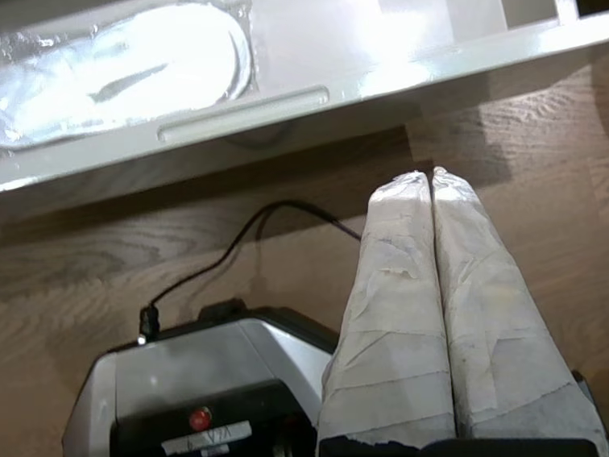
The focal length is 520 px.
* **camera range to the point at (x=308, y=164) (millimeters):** 954
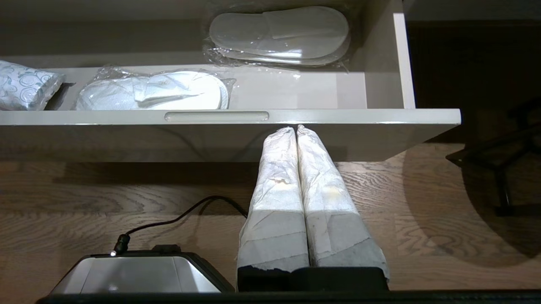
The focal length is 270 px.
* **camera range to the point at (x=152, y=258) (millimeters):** 603
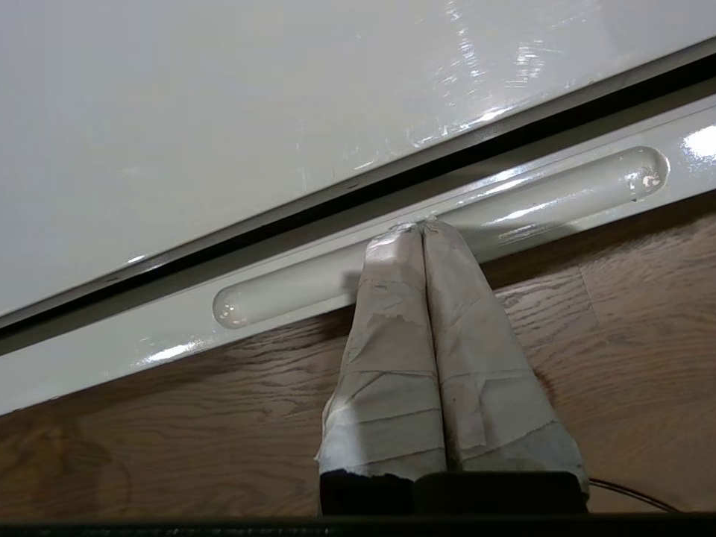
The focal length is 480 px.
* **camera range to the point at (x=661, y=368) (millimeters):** 494
